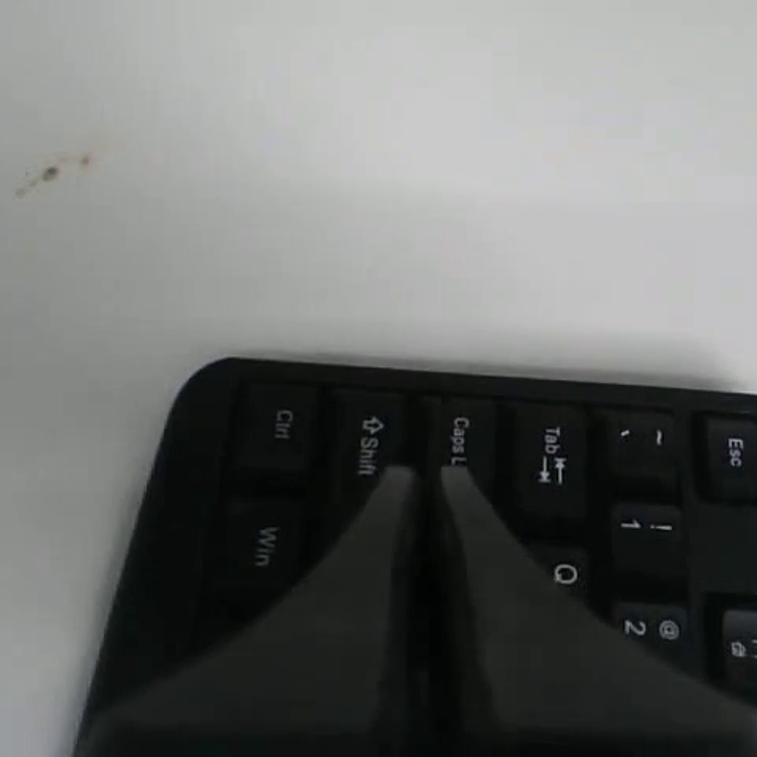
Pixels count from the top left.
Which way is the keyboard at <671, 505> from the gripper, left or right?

Right

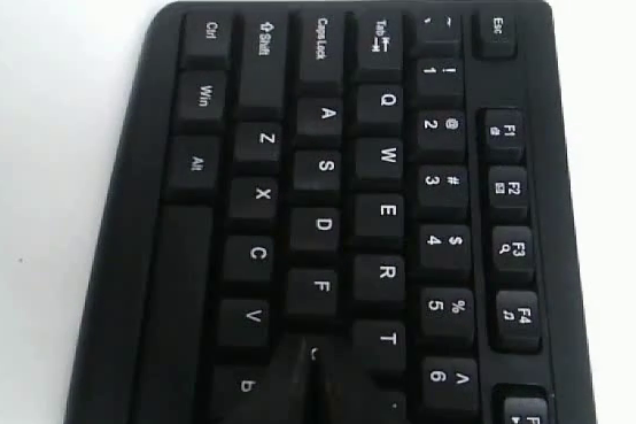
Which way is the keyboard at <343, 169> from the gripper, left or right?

Right

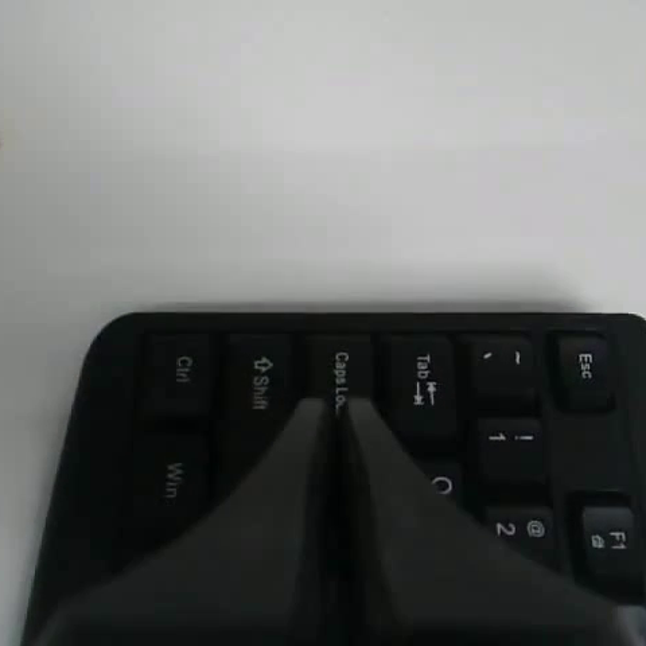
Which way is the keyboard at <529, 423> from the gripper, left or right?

Right

